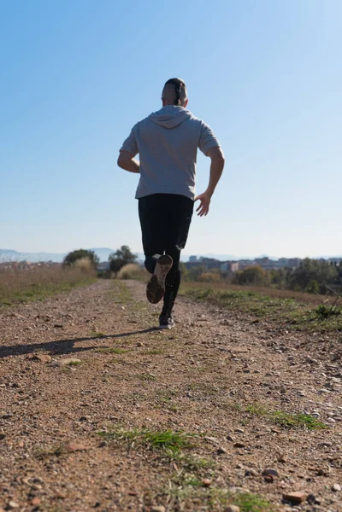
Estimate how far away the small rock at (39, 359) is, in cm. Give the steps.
Edges: (29, 357), (51, 359)
Actual span ≈ 14.2 cm
Span in the image = √((51 - 29)² + (359 - 357)²) = 22 px
Focal length ≈ 480 px
Depth = focal length · actual span / span in the image = 480 · 14.2 / 22 = 309.8 cm
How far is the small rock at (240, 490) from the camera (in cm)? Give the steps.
Edges: (228, 491), (249, 490)
Actual span ≈ 5.8 cm
Span in the image = √((249 - 228)² + (491 - 490)²) = 21 px
Depth = focal length · actual span / span in the image = 480 · 5.8 / 21 = 132.6 cm
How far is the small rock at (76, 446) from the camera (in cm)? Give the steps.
Edges: (67, 448), (88, 445)
Actual span ≈ 7.0 cm
Span in the image = √((88 - 67)² + (448 - 445)²) = 21 px
Depth = focal length · actual span / span in the image = 480 · 7.0 / 21 = 160.0 cm
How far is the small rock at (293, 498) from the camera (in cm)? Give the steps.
Edges: (282, 498), (306, 497)
Actual span ≈ 6.8 cm
Span in the image = √((306 - 282)² + (498 - 497)²) = 24 px
Depth = focal length · actual span / span in the image = 480 · 6.8 / 24 = 136.0 cm
